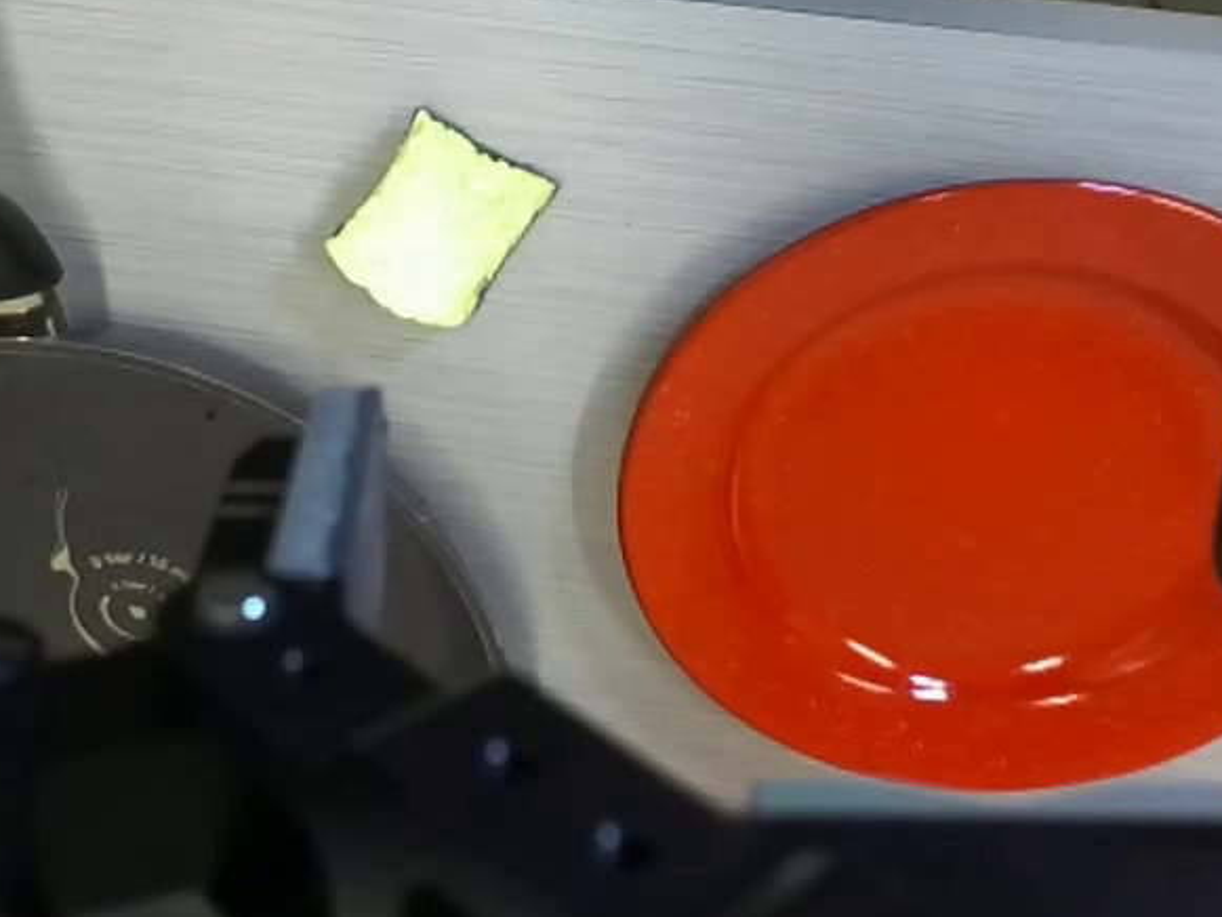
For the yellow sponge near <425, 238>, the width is 4.9 cm.
